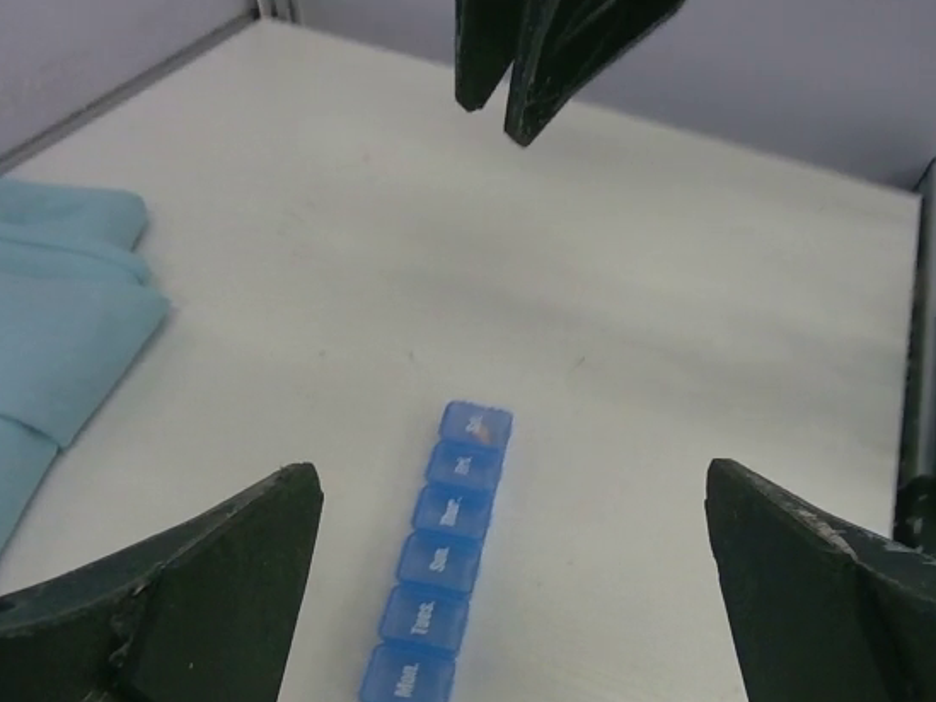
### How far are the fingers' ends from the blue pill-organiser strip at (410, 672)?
Looks like 0.188 metres.

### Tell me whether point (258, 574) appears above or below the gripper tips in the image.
In the image, point (258, 574) is below the gripper tips.

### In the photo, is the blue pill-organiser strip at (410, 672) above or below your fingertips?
In the photo, the blue pill-organiser strip at (410, 672) is below the fingertips.

